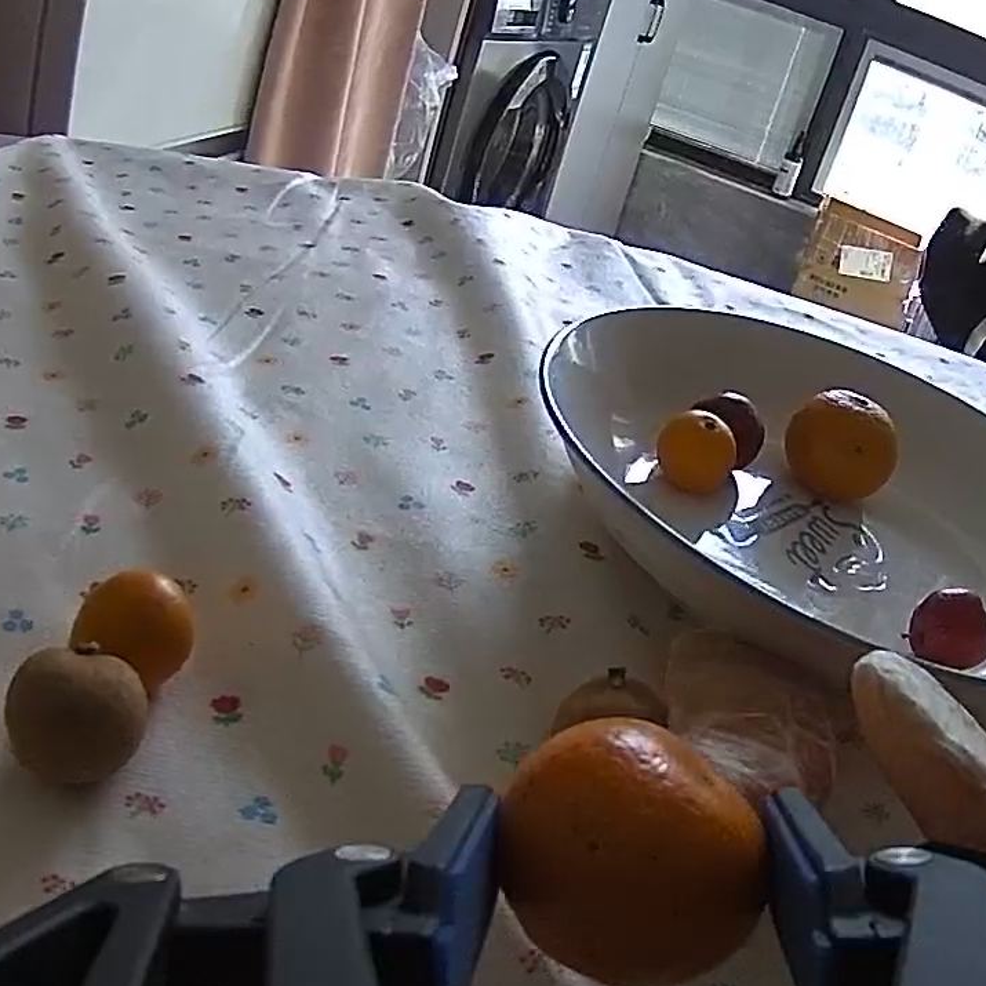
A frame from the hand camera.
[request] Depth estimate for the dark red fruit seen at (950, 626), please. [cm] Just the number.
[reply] 27.6
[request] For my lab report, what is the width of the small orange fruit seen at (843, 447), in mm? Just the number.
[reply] 39
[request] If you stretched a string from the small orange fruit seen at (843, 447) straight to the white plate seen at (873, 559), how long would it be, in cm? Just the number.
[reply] 4.0
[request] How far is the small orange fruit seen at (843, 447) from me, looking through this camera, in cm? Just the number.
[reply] 34.3
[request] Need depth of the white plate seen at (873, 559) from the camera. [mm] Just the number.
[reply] 332
